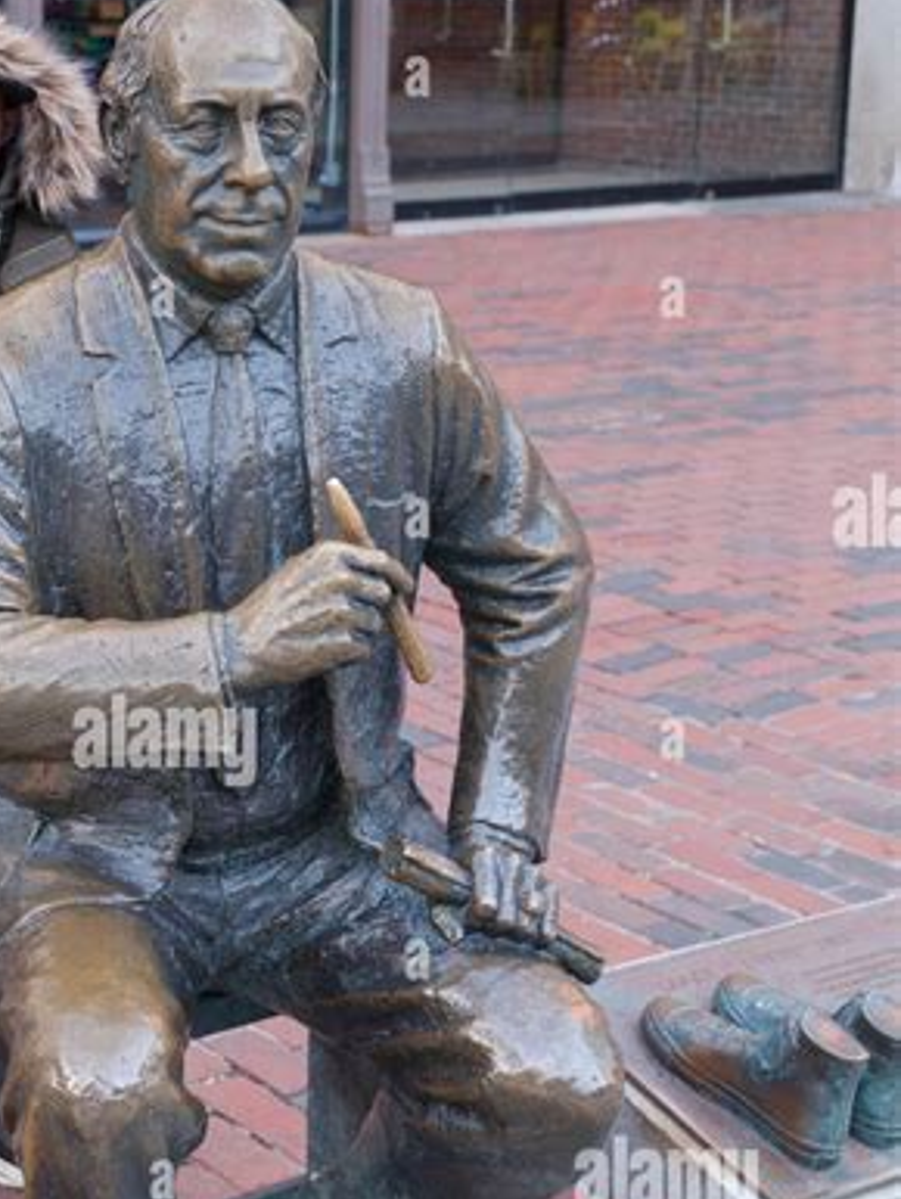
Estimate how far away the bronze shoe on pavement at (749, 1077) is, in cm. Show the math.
Edges: (651, 1002), (847, 1141)
Actual span ≈ 37.3 cm
Span in pixels = √((847 - 651)² + (1141 - 1002)²) = 240 px
Focal length ≈ 2490 px
Depth = focal length · actual span / span in pixels = 2490 · 37.3 / 240 = 387.0 cm
